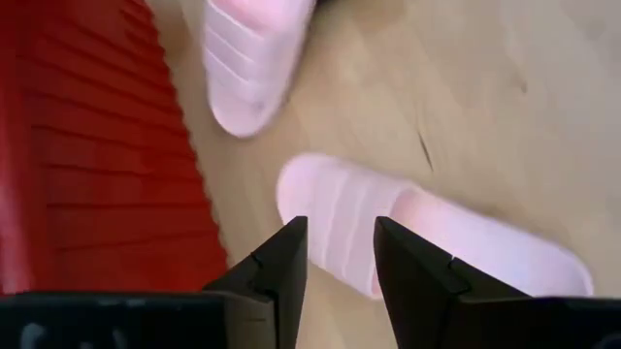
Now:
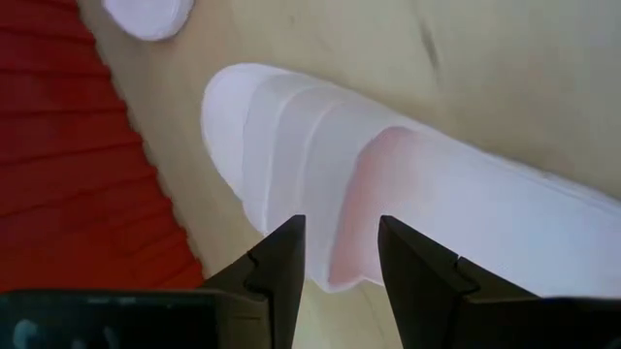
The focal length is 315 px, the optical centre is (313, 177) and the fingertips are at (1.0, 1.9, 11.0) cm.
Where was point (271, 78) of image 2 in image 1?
[331, 161]
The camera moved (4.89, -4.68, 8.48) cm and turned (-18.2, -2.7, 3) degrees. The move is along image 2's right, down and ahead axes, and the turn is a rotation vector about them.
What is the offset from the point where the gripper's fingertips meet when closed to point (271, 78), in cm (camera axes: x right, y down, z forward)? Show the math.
Same point in image 1: (331, 161)
Lens distortion: small
Without the rotation = (331, 161) rotated by (18.2, 2.7, -3) degrees = (344, 54)
Shift in x = 344 − 271 = 73 px
Pixels from centre = 344 − 313 = 31 px
Depth = (focal length × move right − pixels from centre × move ahead) / shift = (315 × 4.89 − 31 × 8.48) / 73 = (1540.35 − 262.88) / 73 = 1277.47 / 73 = 17.5 cm
Right of the camera = (x − centre x) × depth / focal length = (271 − 313) × 17.5 / 315 = -2.3 cm
Down from the camera = (y − centre y) × depth / focal length = (78 − 177) × 17.5 / 315 = -5.5 cm
From the fingertips = (right, down, depth) − fingertips = (-2.3, -5.5, 17.5) − (1.0, 1.9, 11.0) = (-3.3, -7.4, 6.5) cm
Between the fingers? no
